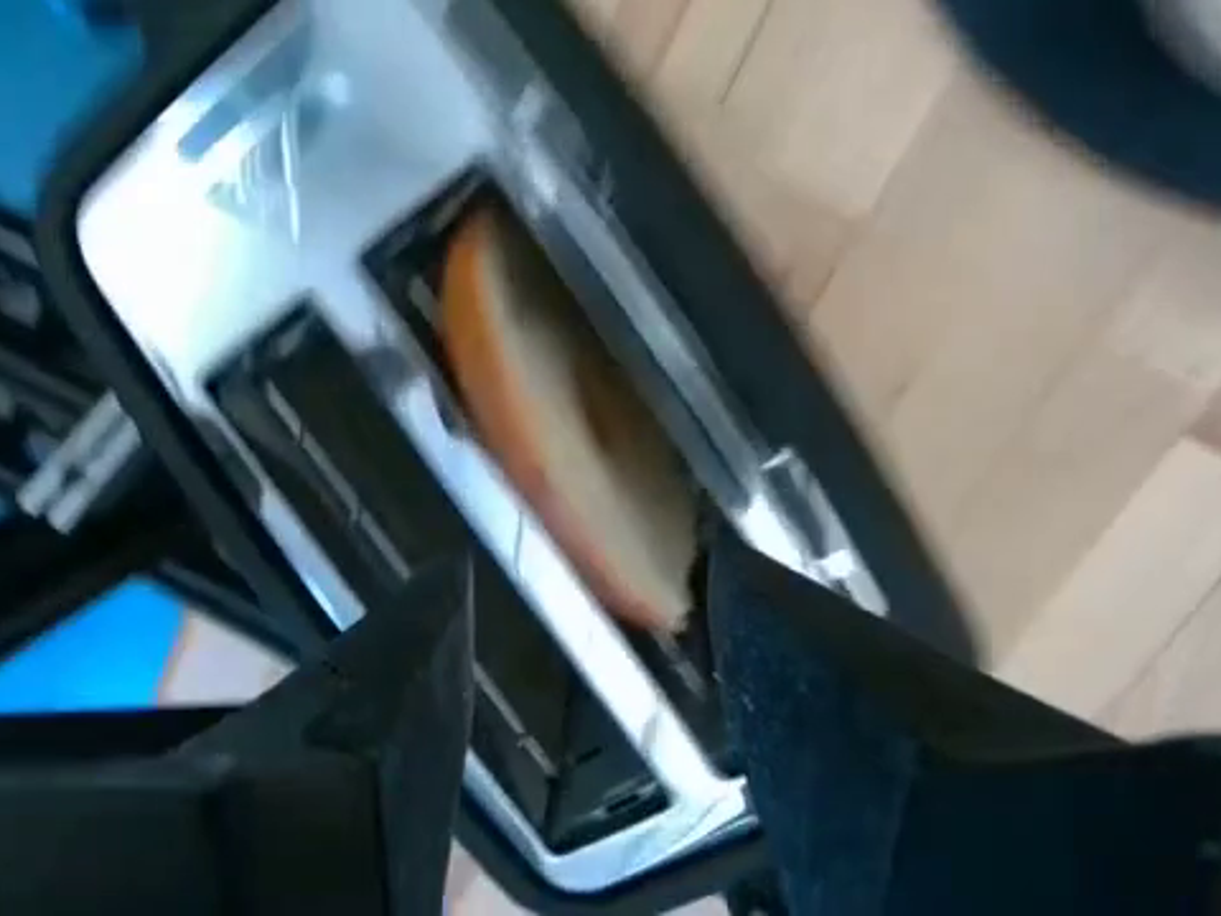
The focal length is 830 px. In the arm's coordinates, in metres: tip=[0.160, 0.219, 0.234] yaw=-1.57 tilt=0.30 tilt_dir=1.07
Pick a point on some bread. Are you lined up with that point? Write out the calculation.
Bread: at (555, 444)
Where the gripper would land: (630, 484)
Gap right in the image ~ -0.015 m
Gap up in the image ~ 0.008 m
Image right, in the arm's axes = (cos(yaw), sin(yaw)) = (cos(-1.57), sin(-1.57)) = (0.001, -1.000)
Image up, in the arm's axes = (-sin(yaw), cos(yaw)) = (1.000, 0.001)
Move = gap right * image right + gap up * image up = -0.015 * (0.001, -1.000) + 0.008 * (1.000, 0.001) = (0.008, 0.015) m
Target = tip + move = (0.160, 0.219) + (0.008, 0.015) = (0.168, 0.234) m
Length of the move = sqrt(0.008**2 + 0.015**2) = 0.017 m
Lined up (within 0.02 m)? 0.017 < 0.02, so yes
